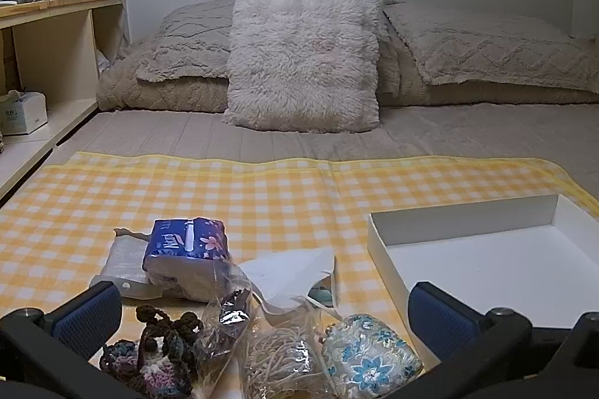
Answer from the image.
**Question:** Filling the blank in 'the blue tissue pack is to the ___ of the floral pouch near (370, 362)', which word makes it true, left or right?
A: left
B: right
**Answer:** A

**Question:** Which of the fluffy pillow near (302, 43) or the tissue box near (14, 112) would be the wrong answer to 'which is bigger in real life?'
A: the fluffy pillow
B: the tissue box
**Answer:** B

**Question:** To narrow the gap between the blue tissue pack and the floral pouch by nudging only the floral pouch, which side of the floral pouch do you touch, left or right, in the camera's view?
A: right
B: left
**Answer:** A

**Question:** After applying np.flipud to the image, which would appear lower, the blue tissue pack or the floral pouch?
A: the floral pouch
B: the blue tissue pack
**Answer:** B

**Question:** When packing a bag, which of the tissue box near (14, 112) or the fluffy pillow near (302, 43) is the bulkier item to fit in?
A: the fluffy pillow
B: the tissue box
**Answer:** A

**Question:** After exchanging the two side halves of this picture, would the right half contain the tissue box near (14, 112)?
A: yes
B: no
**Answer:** A

